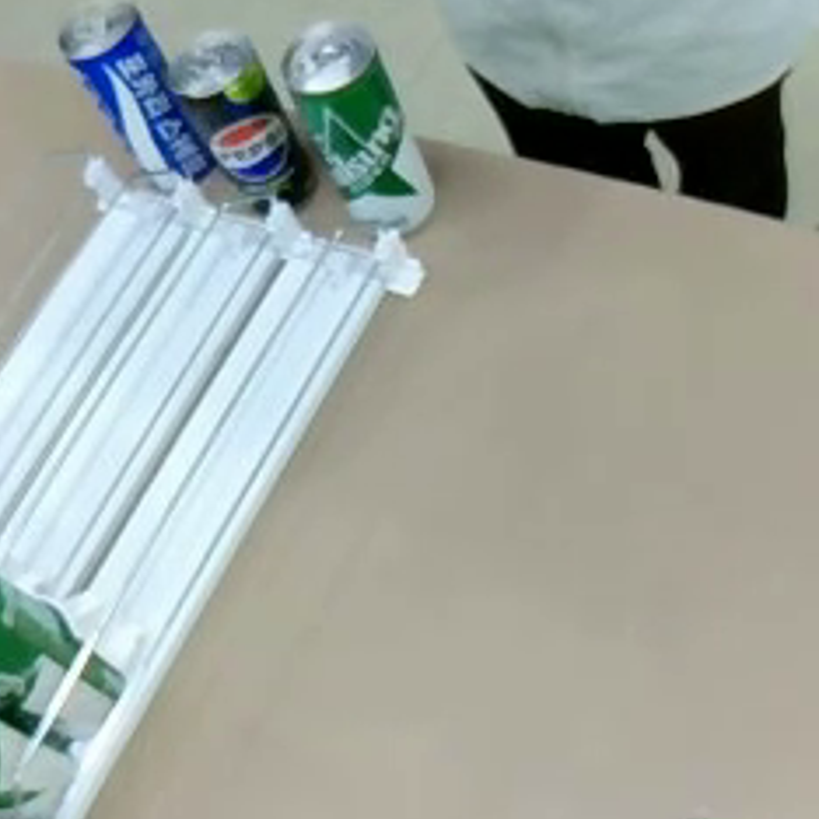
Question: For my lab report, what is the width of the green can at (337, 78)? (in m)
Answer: About 0.052 metres.

